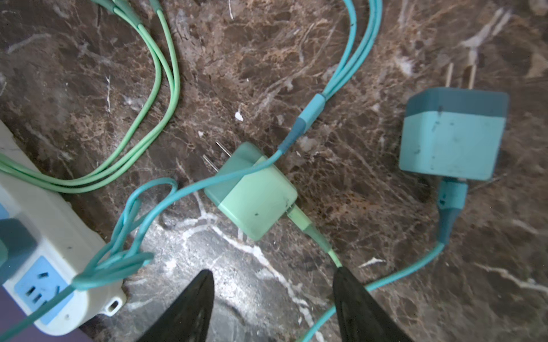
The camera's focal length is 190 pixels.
what is distance of pixel (273, 106) to the camera
137 mm
Measure the straight-line distance from pixel (451, 157) to pixel (473, 274).
88 mm
Give an estimate of the distance between pixel (88, 211) and pixel (479, 28).
307 mm
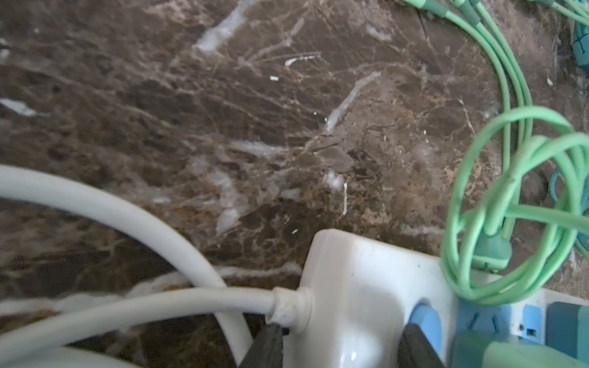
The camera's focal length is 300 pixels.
what is distance of pixel (341, 237) to the camera
97 mm
Measure the straight-line distance from pixel (155, 103) to pixel (465, 89).
155 mm
Give an estimate of the distance between pixel (542, 331) and pixel (341, 237).
110 mm
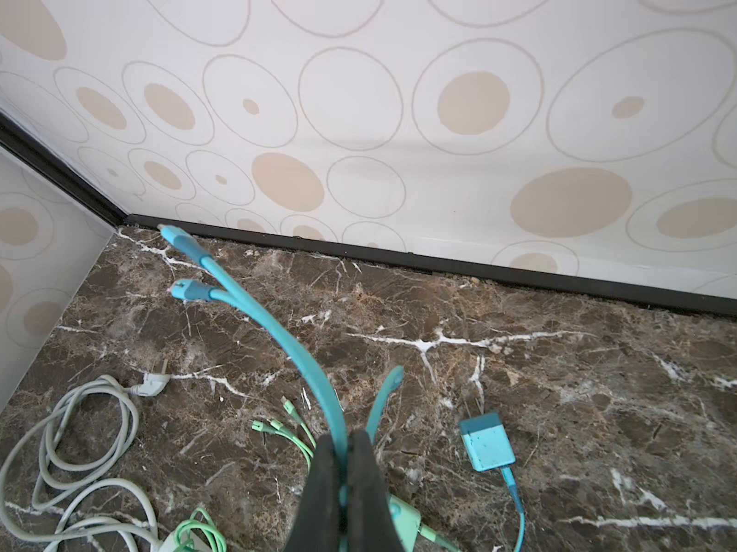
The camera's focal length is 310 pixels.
what is distance of pixel (622, 58) to the camera
224 mm
Measure the straight-line distance from pixel (678, 169) to pixel (271, 98).
373 mm
Give an estimate of the distance between pixel (704, 221) and pixel (200, 328).
603 mm
